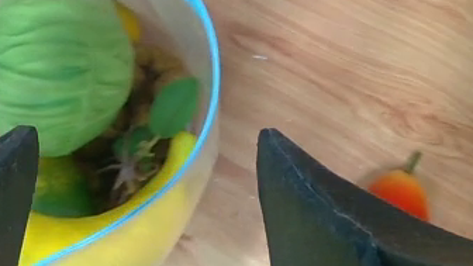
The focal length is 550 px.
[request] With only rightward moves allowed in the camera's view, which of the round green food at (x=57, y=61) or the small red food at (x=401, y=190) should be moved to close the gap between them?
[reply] The round green food
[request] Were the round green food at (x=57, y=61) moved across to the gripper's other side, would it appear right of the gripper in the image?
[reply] Yes
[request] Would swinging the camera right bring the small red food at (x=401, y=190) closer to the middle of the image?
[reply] Yes
